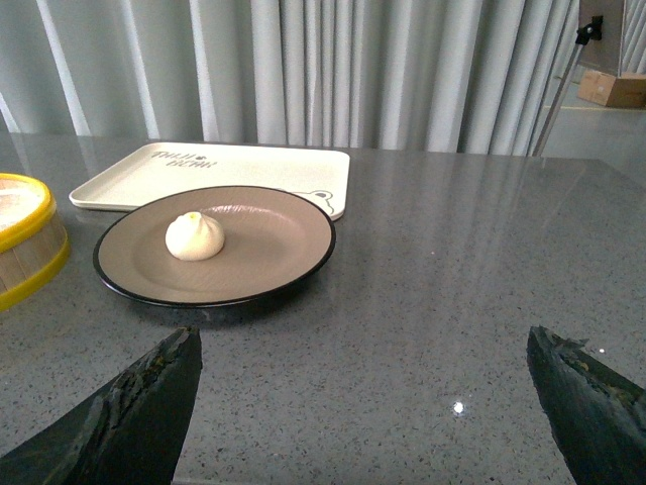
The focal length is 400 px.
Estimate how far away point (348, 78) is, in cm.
72.2
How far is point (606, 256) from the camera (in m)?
0.46
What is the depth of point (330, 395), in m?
0.28
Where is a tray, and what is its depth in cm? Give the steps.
Pixel: (159, 171)
Edge pixels: (98, 174), (346, 185)
Apparent size = √((346 − 98)² + (185 − 174)²) = 248 px
Physical size ≈ 37.7 cm
Depth = focal length × physical size ÷ apparent size = 400 × 37.7 ÷ 248 = 60.8 cm
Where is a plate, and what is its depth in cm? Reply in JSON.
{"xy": [279, 236], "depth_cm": 42.8}
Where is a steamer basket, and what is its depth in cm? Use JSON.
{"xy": [34, 245], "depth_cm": 37.2}
